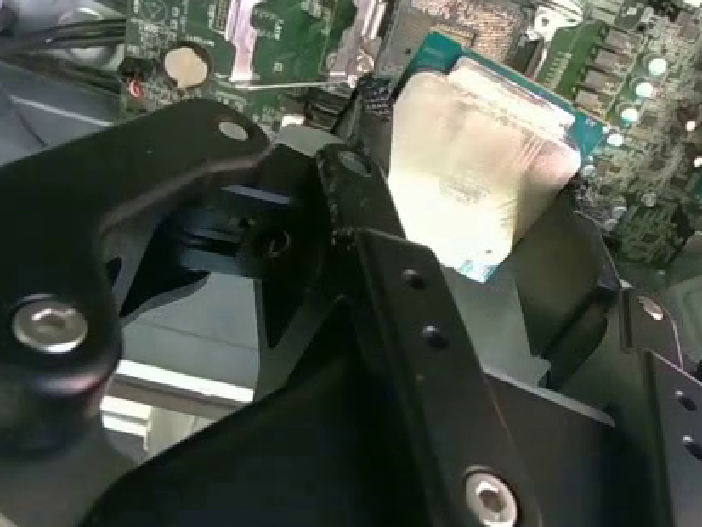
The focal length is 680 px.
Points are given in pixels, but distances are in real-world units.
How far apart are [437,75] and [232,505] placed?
95mm

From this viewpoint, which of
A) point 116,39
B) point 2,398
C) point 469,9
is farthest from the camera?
point 116,39

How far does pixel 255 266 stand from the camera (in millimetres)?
109

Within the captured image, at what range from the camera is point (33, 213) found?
2.94 inches

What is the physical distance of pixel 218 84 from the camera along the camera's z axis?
0.326 meters

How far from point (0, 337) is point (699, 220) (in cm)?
34.4

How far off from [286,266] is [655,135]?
26.8 cm

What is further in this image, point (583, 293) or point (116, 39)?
point (116, 39)

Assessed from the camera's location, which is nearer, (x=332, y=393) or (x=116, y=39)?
(x=332, y=393)

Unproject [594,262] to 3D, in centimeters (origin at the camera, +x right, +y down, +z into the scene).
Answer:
(4.7, 0.0, 12.6)

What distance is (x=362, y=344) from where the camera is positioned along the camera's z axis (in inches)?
3.20

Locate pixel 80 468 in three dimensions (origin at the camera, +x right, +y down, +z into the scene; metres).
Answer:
(-0.024, 0.018, 0.065)

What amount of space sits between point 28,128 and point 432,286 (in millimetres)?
284

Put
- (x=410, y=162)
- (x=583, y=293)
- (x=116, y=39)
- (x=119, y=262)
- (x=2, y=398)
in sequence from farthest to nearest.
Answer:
(x=116, y=39), (x=410, y=162), (x=583, y=293), (x=119, y=262), (x=2, y=398)

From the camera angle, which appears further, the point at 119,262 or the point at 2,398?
the point at 119,262

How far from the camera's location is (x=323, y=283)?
9.7cm

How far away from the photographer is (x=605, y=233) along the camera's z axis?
0.357 metres

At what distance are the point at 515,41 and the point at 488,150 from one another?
17.3 centimetres

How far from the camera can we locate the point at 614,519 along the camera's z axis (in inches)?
2.99

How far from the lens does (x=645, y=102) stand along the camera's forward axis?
30.5cm

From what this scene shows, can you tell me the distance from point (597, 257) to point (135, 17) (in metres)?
0.258

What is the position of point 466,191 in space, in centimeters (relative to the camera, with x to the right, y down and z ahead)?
(2.6, -1.6, 14.8)

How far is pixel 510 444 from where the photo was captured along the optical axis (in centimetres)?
6.9
